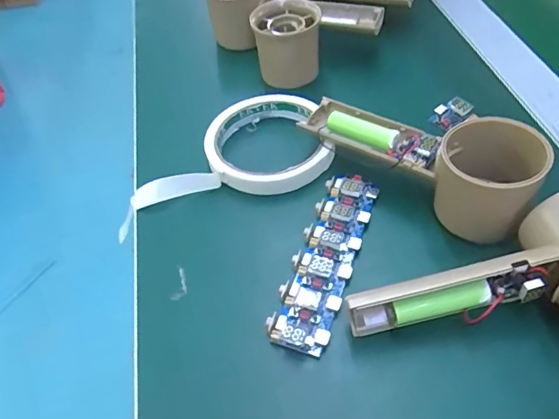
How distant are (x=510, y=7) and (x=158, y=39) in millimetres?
1092

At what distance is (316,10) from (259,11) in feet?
0.152

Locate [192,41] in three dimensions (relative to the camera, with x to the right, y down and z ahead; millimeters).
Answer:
(-207, -398, 1129)

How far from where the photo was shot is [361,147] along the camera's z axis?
32.1 cm

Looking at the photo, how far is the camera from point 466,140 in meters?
0.293

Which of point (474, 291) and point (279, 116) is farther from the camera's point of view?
point (279, 116)

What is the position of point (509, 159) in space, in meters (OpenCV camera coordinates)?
(0.130, -0.028, 0.269)

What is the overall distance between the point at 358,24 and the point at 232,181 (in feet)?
0.608

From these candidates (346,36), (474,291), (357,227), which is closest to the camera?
(474,291)

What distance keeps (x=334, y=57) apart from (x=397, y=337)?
0.897 ft

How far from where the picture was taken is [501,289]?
244 millimetres

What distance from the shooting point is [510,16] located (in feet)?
4.811

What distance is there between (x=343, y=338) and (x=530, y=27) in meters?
1.535

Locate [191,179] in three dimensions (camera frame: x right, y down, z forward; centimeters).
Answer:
(-6.1, -2.1, 33.0)

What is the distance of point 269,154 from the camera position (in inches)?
15.98

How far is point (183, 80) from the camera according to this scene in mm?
1209

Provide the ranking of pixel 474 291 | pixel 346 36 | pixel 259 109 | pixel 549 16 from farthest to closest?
1. pixel 549 16
2. pixel 346 36
3. pixel 259 109
4. pixel 474 291

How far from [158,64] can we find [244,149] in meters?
0.901

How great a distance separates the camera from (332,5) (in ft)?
1.376

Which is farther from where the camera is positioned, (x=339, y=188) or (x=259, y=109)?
(x=259, y=109)

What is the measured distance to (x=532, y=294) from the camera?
0.242 meters

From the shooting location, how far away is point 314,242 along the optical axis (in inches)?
11.60

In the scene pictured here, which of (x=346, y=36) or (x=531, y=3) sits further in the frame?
(x=531, y=3)
